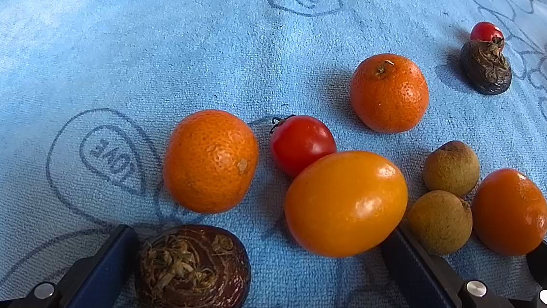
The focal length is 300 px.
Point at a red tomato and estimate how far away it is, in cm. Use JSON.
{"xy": [301, 139], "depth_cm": 11.2}
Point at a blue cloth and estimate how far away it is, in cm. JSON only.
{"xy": [164, 6], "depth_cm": 20.8}
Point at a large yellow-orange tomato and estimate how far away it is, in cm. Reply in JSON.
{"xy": [347, 201], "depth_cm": 8.5}
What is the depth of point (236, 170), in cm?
9.7
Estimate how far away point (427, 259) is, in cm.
7.8
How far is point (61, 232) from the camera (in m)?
0.11
